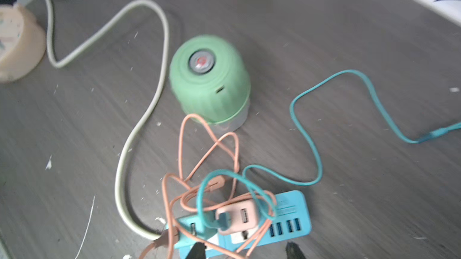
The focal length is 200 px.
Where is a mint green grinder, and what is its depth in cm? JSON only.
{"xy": [209, 73], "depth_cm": 20.4}
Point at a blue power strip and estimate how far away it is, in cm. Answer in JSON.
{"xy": [291, 226], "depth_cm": 23.7}
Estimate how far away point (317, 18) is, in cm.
35.3
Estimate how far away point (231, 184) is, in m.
0.284
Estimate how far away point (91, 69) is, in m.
0.356
